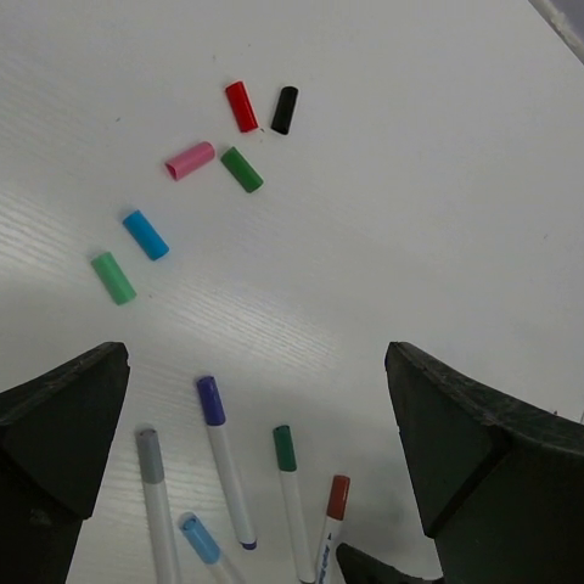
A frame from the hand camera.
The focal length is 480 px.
Could you estimate how far the pink cap located at <200, 155> is from the fingertips of the gripper, in cm? Answer in JSON.
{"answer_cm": 18.2}

Along the gripper's pointing direction, how far is the fingertip plane from the red cap located at <340, 487>, in cm? Answer in JSON.
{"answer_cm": 3.2}

Sideways distance, fingertips to the green cap located at <284, 441>, in cm? Answer in JSON. Count right as positive.
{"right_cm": 1.2}

Report the distance the green cap located at <284, 441> lies ahead of the fingertips along the gripper's heading. Give it in cm. Answer in JSON.
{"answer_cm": 4.9}

